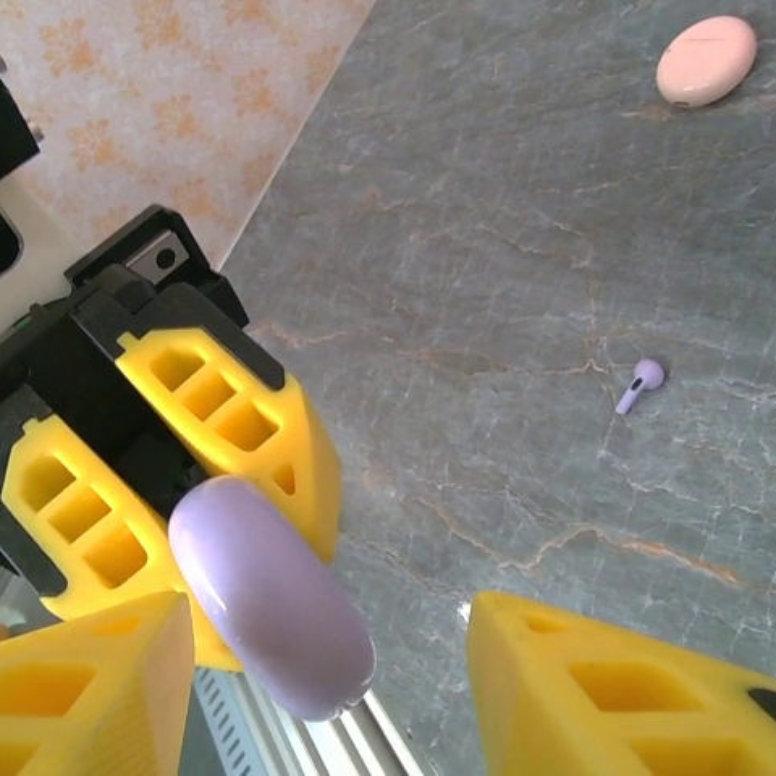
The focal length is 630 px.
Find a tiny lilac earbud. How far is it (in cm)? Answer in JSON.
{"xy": [650, 375], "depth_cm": 33.0}
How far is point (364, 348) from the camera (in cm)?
50.8
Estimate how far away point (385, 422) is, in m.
0.47
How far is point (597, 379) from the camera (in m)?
0.36
